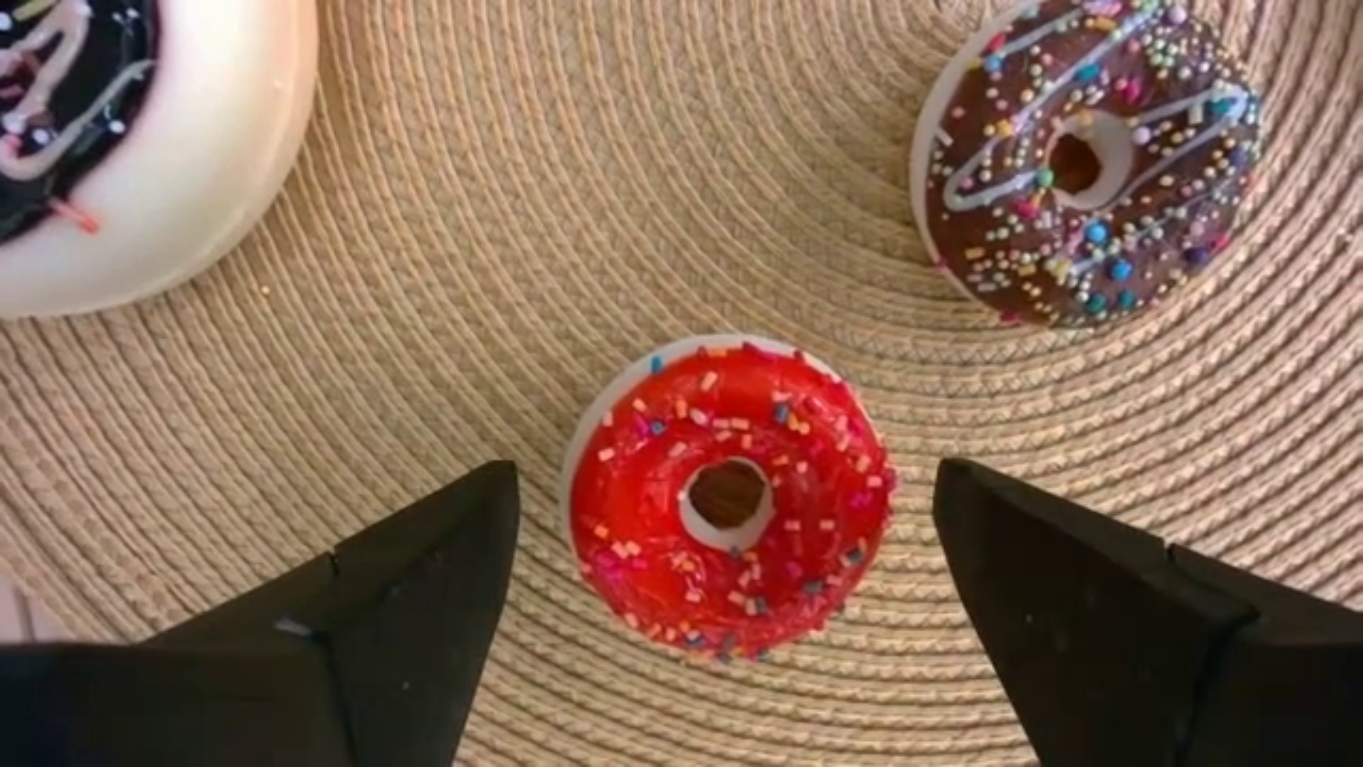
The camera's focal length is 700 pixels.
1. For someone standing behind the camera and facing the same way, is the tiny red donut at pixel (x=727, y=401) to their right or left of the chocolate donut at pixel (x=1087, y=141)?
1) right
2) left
2)
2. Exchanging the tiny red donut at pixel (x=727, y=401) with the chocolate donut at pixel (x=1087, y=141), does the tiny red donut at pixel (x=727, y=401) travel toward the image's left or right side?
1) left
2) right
2)
